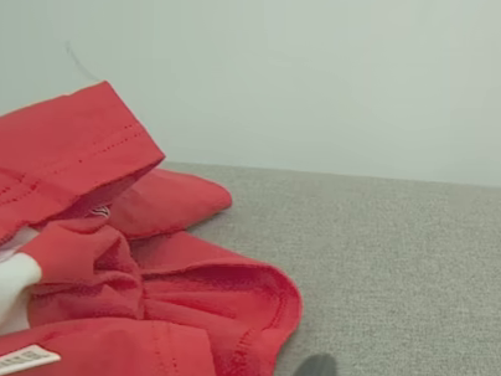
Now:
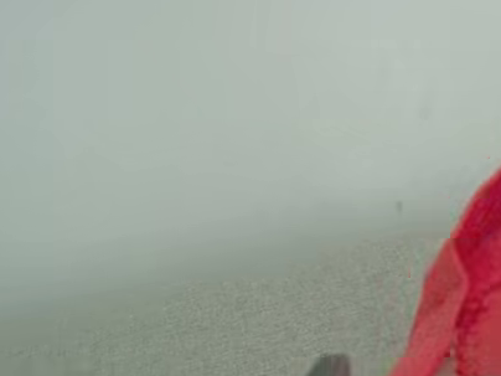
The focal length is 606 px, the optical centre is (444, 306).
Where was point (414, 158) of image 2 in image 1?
out of view
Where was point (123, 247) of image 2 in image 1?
[423, 165]
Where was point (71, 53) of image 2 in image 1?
[461, 13]
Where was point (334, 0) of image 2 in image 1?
out of view
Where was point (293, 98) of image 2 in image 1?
out of view
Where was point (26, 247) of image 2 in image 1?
[365, 142]
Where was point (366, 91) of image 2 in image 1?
out of view
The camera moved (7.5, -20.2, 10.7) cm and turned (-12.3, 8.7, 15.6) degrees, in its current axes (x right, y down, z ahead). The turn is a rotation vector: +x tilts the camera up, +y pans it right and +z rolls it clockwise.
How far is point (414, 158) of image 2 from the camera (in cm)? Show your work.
Same point in image 1: out of view, so can't triangulate
Depth ≈ 49.7 cm
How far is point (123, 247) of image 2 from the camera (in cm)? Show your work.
Same point in image 1: (423, 165)
Lens distortion: small
Corrected for the turn = (423, 165) rotated by (12.3, -8.7, -15.6) degrees = (265, 40)
Parallax in y = 40 - 247 = -207 px
Pixels from centre = 40 - 306 = -266 px
Depth = (focal length * move down - pixels from centre * move ahead) / parallax = (606 * (-20.2) - (-266) * 10.7) / (-207) = (-12241.2 - (-2846.2)) / (-207) = -9395 / (-207) = 45.4 cm
